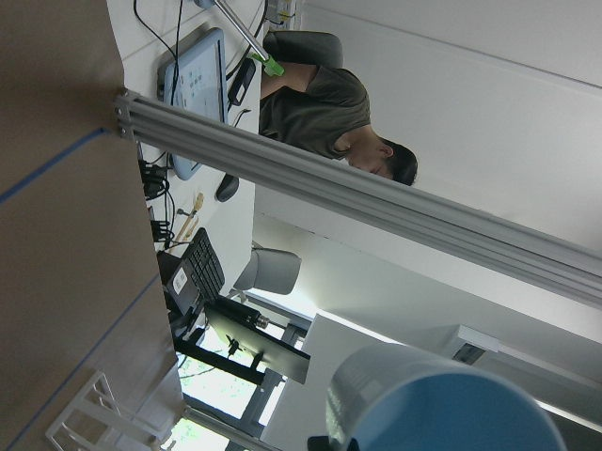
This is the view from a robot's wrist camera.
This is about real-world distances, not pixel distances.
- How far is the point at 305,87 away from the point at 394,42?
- 993 mm.
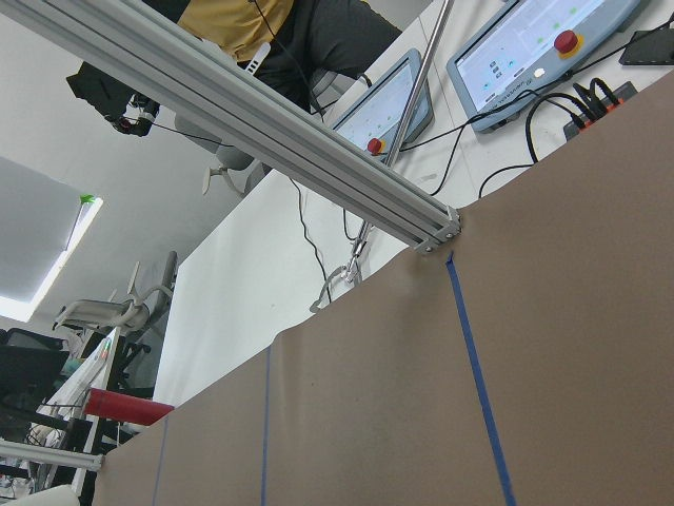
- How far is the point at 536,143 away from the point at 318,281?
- 502 mm.
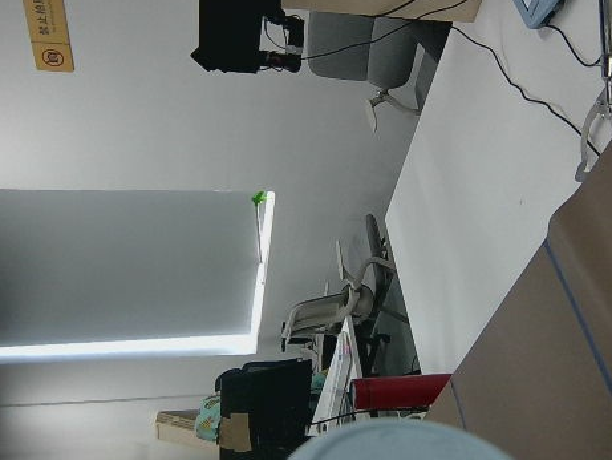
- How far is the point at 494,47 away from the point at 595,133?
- 361 mm.
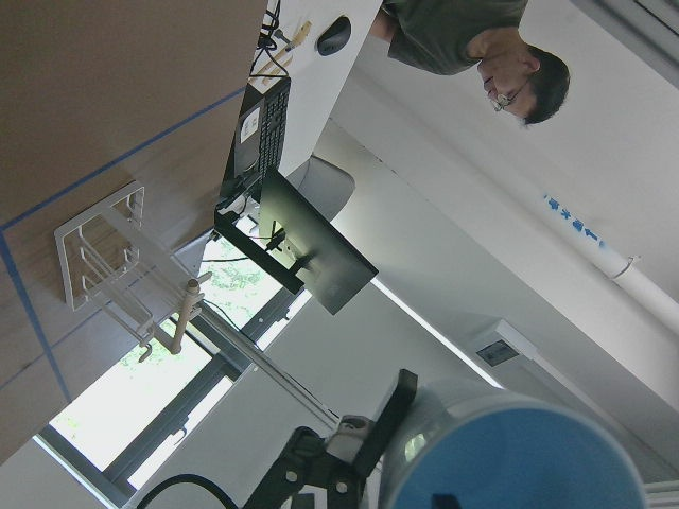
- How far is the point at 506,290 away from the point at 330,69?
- 1540 mm.
